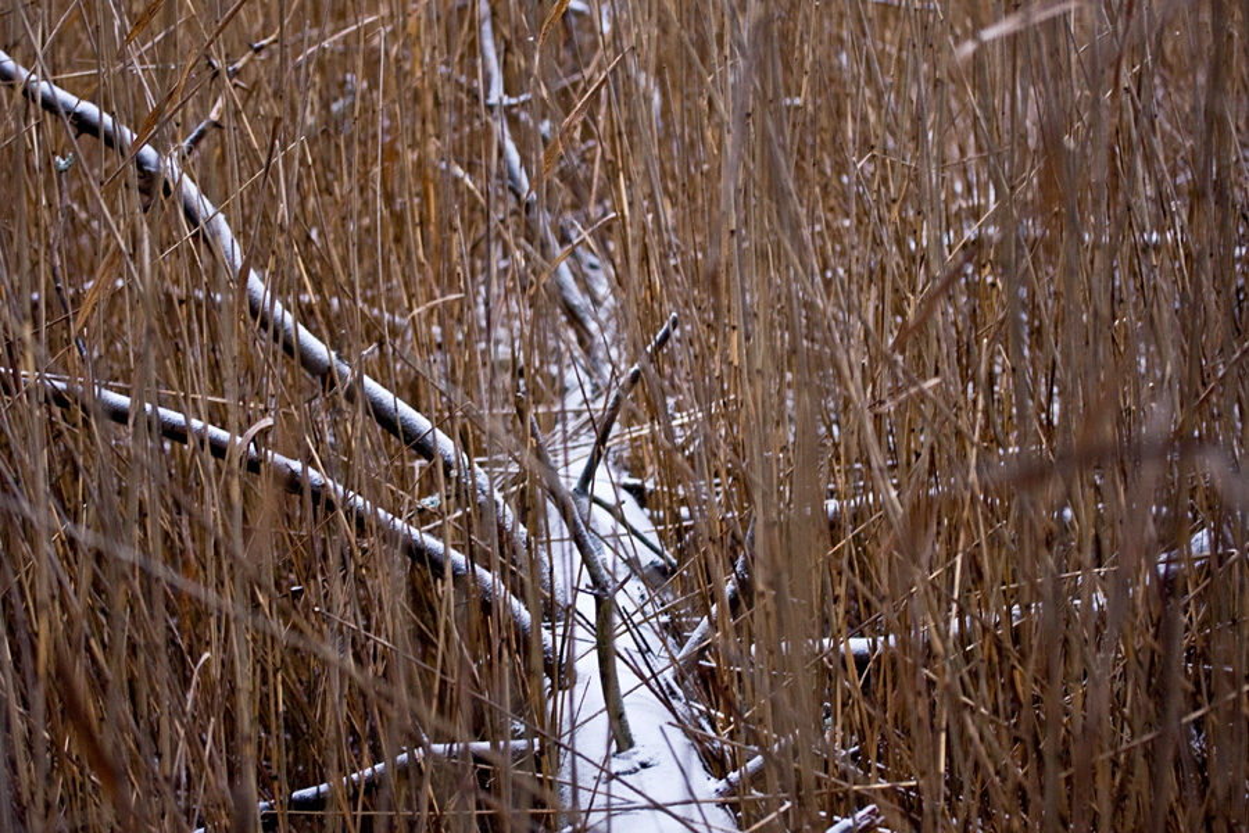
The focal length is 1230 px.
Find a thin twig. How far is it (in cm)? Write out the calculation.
Location: (616, 410)
Opposite edges: (575, 494), (673, 313)
Apparent size = √((673 - 575)² + (494 - 313)²) = 206 px
Real size ≈ 45.8 cm
Distance = focal length · real size / apparent size = 1230 · 45.8 / 206 = 273.5 cm
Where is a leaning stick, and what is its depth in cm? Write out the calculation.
Location: (318, 494)
Opposite edges: (43, 382), (551, 644)
Apparent size = √((551 - 43)² + (644 - 382)²) = 572 px
Real size ≈ 117.4 cm
Distance = focal length · real size / apparent size = 1230 · 117.4 / 572 = 252.5 cm
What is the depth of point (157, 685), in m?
2.136
